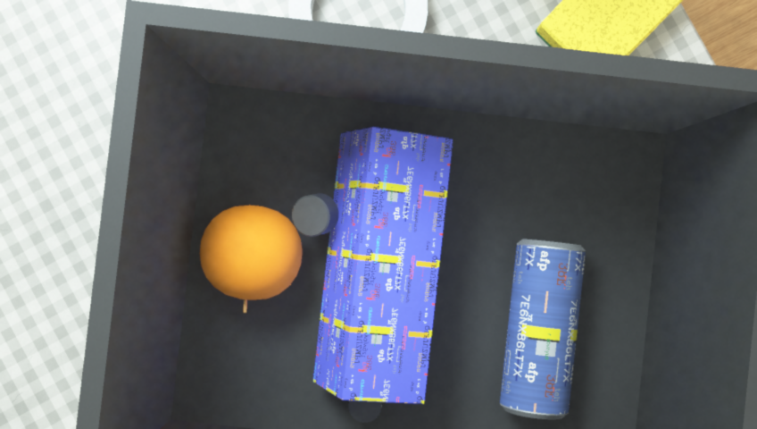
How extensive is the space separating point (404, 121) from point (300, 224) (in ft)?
0.416

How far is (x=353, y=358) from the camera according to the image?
2.272ft

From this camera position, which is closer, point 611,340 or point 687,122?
point 687,122

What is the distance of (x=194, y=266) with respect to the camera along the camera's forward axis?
78.2cm

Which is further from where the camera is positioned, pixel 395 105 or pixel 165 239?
pixel 395 105

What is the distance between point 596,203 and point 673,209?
6.4cm

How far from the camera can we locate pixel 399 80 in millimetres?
671

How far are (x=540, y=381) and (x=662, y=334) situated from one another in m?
0.101

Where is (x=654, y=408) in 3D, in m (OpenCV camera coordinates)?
(0.210, 0.148, 0.735)

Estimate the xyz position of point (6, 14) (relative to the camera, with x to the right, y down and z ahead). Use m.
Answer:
(-0.304, -0.163, 0.790)

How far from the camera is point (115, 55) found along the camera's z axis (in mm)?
789

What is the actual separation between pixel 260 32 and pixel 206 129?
0.230m

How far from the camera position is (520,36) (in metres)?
0.790

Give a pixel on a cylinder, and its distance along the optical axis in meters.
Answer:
[315, 214], 0.730 meters

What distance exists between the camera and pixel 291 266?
2.380 ft

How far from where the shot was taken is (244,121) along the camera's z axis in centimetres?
78.5

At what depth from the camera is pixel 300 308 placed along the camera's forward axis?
0.782 m
